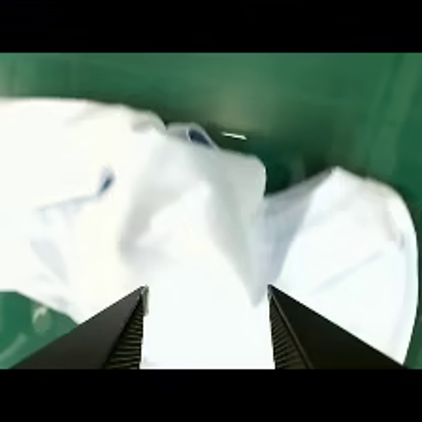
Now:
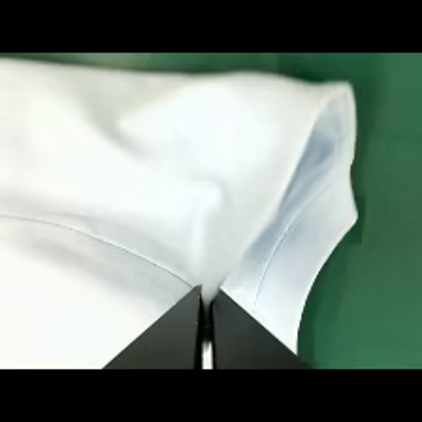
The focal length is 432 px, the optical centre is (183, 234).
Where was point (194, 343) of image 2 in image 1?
on the gripper
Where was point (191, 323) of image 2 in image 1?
on the gripper
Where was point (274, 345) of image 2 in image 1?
on the gripper
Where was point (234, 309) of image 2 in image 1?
on the gripper
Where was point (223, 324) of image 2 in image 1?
on the gripper
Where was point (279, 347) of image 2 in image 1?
on the gripper
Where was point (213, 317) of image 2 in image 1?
on the gripper
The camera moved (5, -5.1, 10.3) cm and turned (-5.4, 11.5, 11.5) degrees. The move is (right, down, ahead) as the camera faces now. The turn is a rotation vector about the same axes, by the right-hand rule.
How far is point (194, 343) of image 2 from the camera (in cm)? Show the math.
Same point in image 1: it moves with the camera, so can't triangulate
Estimated depth ≈ 11.6 cm
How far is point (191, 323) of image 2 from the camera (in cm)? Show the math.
Same point in image 1: it moves with the camera, so can't triangulate
Estimated depth ≈ 13.0 cm
